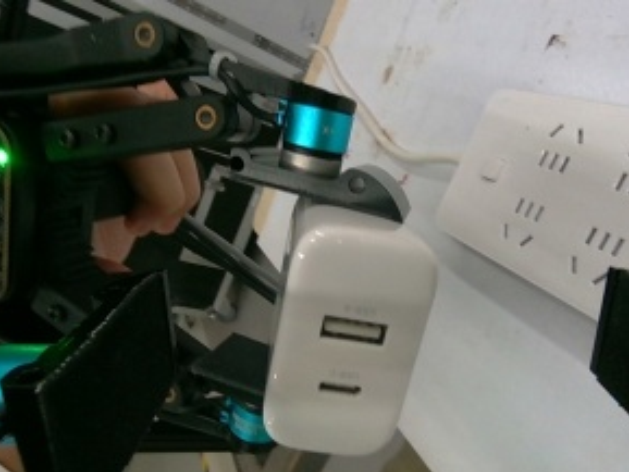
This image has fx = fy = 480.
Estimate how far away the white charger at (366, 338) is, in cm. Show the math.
Physical size: about 2.3 cm
Endpoints: (278, 320), (416, 349)
Size in pixels = sqrt((416 - 278)^2 + (349 - 320)^2) = 141 px
Depth = focal length * physical size / size in pixels = 480 * 2.3 / 141 = 7.8 cm
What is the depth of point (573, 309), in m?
0.232
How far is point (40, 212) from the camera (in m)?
0.104
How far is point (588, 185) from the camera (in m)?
0.209
